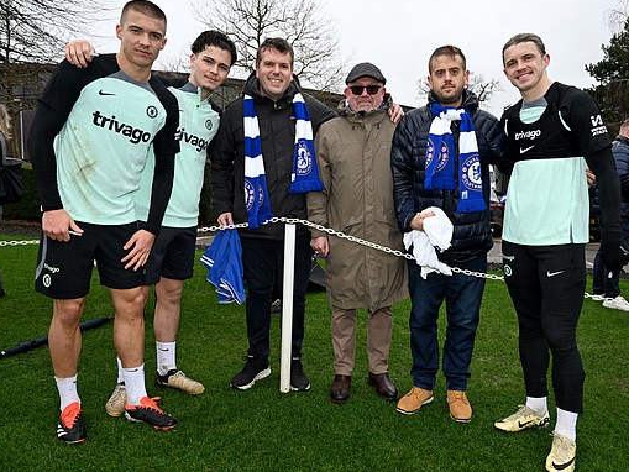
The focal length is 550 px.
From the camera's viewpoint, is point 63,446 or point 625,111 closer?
point 63,446

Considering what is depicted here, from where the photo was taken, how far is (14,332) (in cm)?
496

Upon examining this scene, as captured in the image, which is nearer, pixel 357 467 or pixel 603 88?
pixel 357 467

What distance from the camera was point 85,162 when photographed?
111 inches

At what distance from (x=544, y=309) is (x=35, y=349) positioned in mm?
3869

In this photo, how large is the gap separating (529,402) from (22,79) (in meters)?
15.8

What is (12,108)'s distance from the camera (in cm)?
1615

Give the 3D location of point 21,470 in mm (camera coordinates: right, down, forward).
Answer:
(-1404, 1125, 2700)

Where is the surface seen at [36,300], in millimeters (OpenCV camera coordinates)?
(-2981, 696, 6024)

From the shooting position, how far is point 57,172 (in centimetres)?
286

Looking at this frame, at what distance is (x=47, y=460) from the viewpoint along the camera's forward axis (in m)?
2.78

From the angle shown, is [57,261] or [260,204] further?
[260,204]

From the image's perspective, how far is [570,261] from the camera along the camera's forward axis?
2725mm

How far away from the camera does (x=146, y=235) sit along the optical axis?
9.97 feet

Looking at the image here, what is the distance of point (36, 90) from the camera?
691 inches

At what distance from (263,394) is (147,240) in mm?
1337

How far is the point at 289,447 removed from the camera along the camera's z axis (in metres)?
2.96

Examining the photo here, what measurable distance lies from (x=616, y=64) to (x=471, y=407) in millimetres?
33013

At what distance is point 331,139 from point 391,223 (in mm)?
660

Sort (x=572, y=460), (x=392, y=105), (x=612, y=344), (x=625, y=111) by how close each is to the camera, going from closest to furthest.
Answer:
(x=572, y=460) < (x=392, y=105) < (x=612, y=344) < (x=625, y=111)

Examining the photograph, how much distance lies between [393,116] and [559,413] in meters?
1.98

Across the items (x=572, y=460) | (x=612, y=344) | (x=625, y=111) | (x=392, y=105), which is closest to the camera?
(x=572, y=460)

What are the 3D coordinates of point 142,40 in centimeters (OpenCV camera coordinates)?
(-87, -99, 281)
